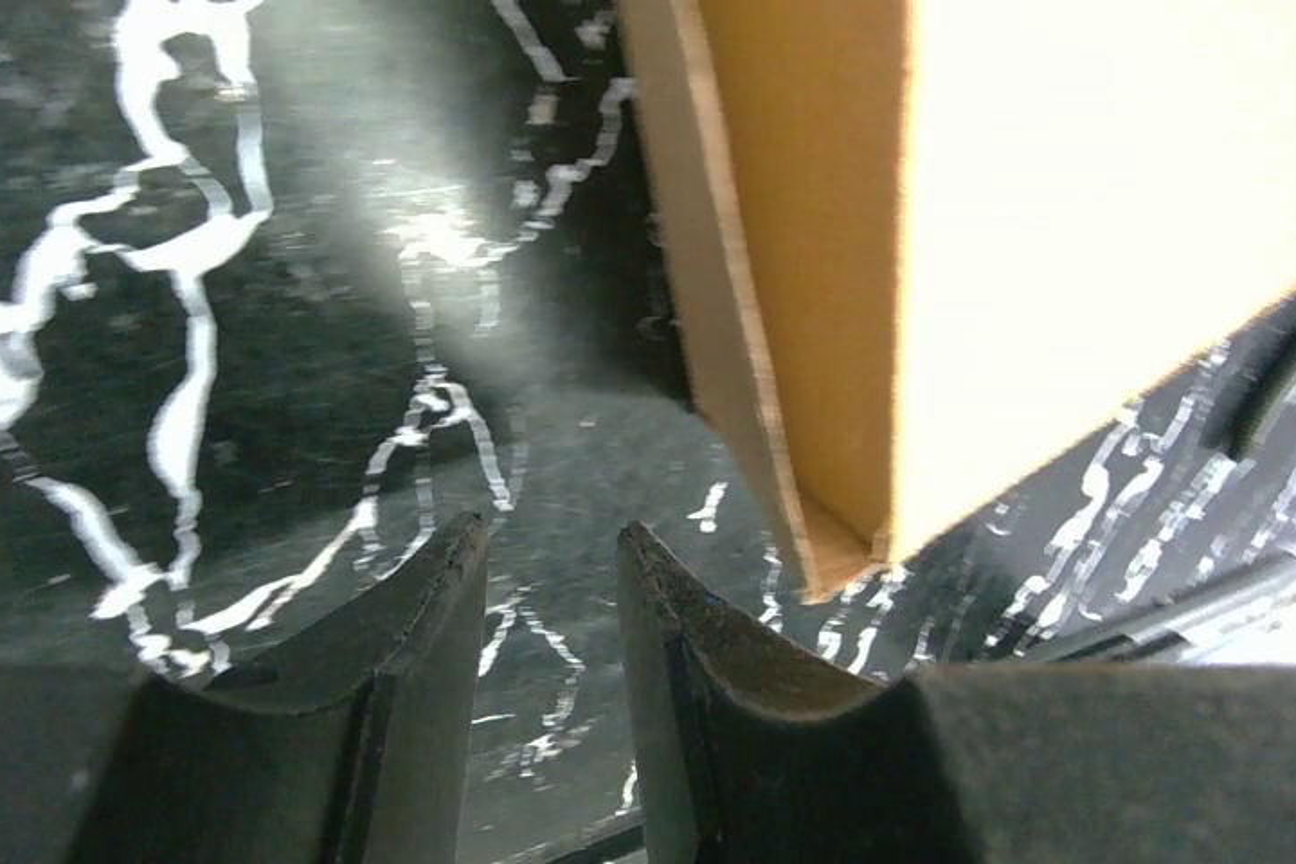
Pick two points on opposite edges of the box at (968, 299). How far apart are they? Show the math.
True size: about 12.8 cm
Edges: (675, 299), (1278, 299)
Apparent size = 1278 - 675 = 603 px
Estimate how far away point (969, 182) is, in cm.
10.1
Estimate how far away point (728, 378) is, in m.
0.16
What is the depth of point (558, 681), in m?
0.22
